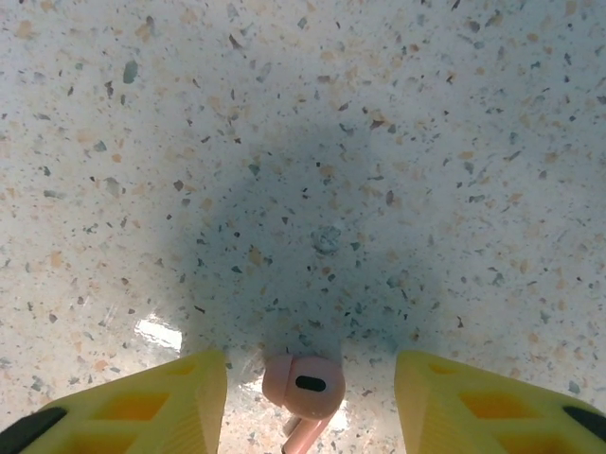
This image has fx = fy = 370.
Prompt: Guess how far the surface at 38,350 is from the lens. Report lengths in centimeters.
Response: 10.2 cm

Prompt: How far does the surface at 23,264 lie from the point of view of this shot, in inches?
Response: 3.8 in

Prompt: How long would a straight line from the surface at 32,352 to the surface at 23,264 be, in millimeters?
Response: 25 mm

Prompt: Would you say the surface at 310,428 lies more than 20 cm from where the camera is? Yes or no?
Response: no

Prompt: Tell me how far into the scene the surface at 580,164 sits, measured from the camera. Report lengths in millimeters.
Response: 93 mm

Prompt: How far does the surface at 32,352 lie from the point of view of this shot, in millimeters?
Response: 102 mm

